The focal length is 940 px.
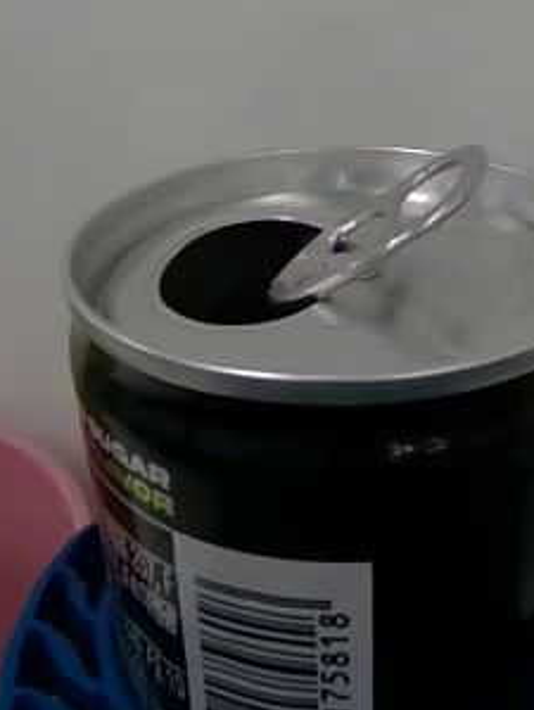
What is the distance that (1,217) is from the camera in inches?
11.87

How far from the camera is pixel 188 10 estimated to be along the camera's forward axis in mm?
236

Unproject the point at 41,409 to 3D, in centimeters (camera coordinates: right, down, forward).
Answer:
(-7.8, 1.8, 34.0)

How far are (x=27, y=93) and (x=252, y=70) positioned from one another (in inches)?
2.95

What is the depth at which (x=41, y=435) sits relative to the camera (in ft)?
1.135

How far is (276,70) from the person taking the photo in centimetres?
23.5

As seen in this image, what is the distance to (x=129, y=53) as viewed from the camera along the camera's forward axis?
250 millimetres

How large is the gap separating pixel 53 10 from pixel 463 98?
11.7 centimetres

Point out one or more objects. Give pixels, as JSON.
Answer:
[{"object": "can", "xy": [345, 487]}]

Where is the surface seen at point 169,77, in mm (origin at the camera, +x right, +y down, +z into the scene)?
(-27, -75, 249)

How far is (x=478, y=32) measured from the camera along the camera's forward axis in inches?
8.35

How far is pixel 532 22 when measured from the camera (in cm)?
20.6

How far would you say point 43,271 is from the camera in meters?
0.307
